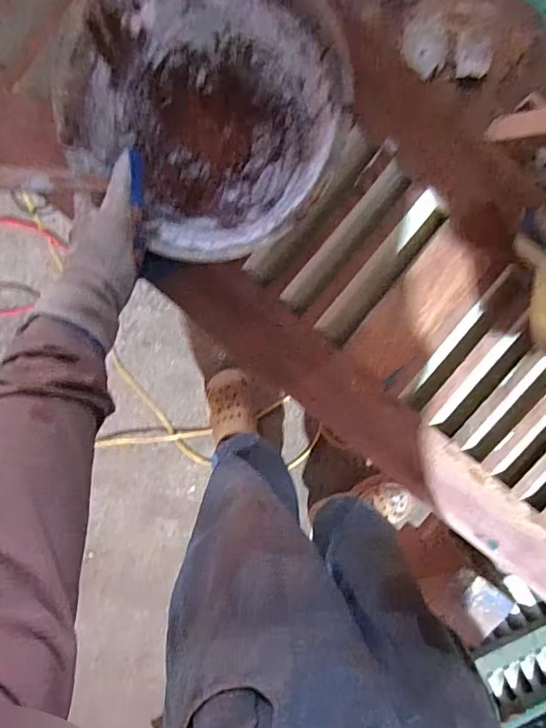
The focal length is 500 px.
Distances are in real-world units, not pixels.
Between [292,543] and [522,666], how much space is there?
0.83m

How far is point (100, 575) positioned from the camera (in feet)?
4.05

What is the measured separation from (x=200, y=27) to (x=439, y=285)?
0.947 feet

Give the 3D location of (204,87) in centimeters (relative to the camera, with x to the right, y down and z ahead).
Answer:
(-5.6, -22.5, 44.1)

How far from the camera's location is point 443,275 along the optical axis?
45.9cm

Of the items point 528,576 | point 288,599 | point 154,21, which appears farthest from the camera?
point 288,599

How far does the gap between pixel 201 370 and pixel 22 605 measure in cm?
96.4

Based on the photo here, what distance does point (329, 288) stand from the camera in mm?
465

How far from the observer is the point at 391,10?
1100mm

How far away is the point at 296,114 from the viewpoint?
0.44 metres

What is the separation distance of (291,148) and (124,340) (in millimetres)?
837

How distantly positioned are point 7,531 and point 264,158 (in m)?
0.34

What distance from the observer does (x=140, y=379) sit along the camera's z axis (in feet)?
3.94

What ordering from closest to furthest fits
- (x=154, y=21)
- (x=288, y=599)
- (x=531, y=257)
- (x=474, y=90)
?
(x=531, y=257), (x=154, y=21), (x=288, y=599), (x=474, y=90)

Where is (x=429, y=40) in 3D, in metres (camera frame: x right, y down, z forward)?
(0.326, -0.665, 1.107)

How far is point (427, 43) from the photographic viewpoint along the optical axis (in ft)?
3.63

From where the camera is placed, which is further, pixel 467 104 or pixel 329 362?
pixel 467 104

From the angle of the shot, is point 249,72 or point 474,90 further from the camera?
point 474,90

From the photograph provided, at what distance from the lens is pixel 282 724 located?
0.42m

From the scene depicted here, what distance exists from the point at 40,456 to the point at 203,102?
320 mm

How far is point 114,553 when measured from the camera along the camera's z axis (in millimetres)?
1238

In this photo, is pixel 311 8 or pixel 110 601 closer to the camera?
pixel 311 8

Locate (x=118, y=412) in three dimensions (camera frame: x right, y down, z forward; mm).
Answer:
(-369, 121, 1207)
